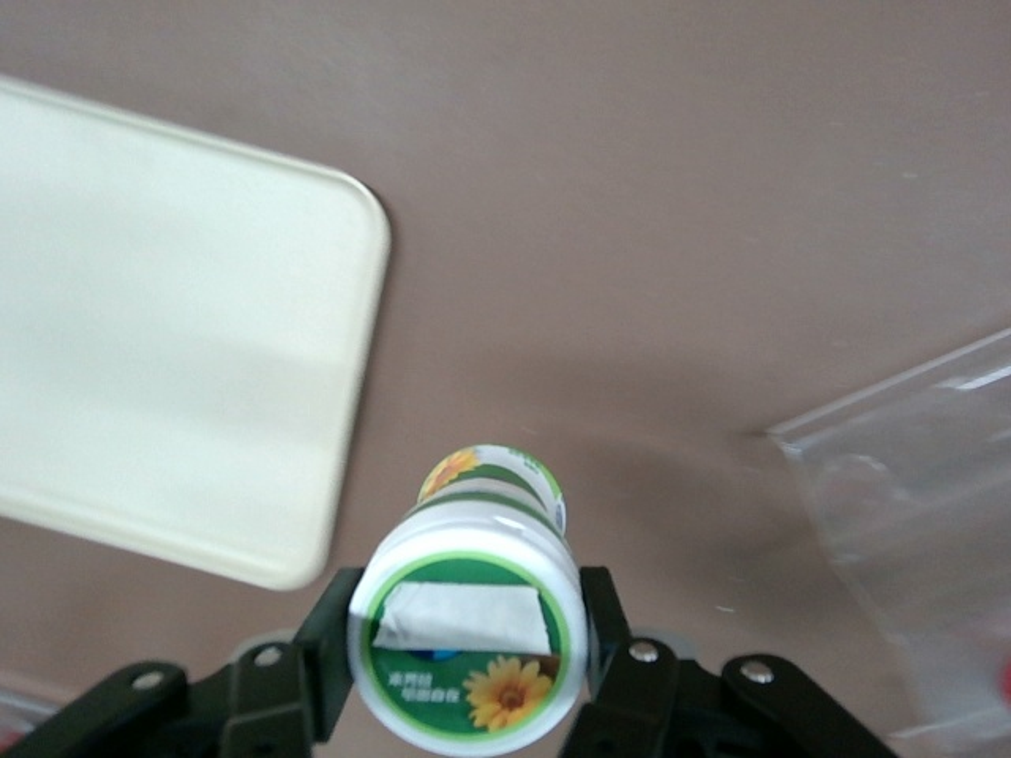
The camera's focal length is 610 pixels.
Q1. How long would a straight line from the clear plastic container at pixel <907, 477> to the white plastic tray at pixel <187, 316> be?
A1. Approx. 448mm.

